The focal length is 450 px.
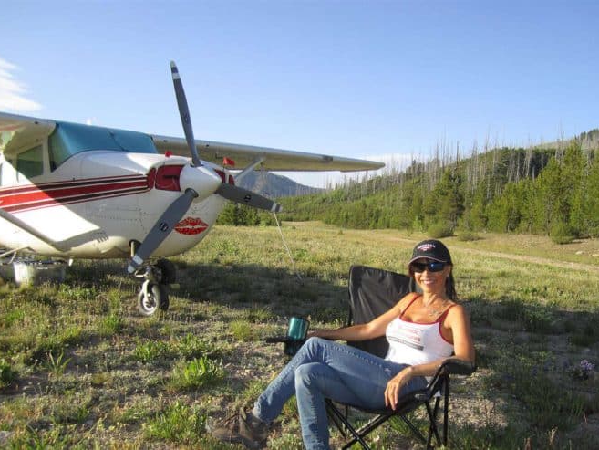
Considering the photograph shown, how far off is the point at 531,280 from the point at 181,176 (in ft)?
30.5

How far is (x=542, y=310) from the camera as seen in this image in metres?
7.26

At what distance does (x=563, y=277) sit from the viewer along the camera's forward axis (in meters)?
12.4

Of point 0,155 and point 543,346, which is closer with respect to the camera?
point 543,346

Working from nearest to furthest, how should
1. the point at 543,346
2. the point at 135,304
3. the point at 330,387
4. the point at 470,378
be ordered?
the point at 330,387 < the point at 470,378 < the point at 543,346 < the point at 135,304

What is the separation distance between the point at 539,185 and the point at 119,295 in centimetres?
4218

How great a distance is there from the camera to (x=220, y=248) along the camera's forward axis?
15.2m

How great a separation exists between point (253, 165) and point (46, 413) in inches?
254

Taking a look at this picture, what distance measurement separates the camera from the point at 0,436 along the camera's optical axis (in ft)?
9.35

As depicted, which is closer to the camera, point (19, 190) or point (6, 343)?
point (6, 343)

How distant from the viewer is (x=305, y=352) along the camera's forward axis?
279 cm

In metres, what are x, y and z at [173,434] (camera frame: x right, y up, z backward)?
(-0.81, -1.35, -2.95)

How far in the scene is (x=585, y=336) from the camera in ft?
19.4

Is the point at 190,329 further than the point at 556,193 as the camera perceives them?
No

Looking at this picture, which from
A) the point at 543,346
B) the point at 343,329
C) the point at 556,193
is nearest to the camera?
the point at 343,329

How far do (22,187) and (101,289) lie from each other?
1980 millimetres

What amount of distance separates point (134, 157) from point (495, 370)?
499 cm

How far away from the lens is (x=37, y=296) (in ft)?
22.0

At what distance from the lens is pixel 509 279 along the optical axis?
36.7 feet

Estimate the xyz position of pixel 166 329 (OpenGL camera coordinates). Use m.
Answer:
(-1.55, -1.22, -5.34)

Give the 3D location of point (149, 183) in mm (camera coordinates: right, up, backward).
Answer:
(-1905, 535, -5839)

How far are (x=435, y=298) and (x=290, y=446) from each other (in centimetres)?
134

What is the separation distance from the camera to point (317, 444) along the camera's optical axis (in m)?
2.49
